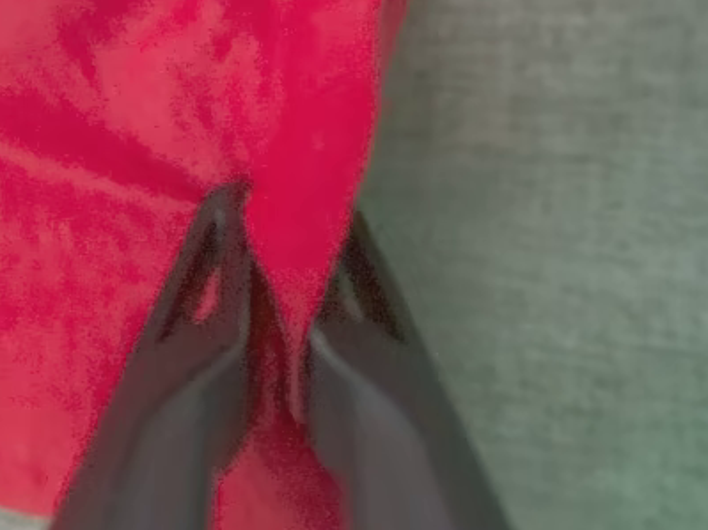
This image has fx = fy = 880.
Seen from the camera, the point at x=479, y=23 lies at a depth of 8.1 cm.
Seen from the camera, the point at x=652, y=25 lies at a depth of 7.9 cm.
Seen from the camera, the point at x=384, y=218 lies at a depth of 9.0 cm.
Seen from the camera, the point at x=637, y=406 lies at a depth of 8.9 cm.
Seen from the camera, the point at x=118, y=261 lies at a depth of 9.9 cm.
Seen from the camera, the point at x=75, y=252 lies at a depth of 10.0 cm.
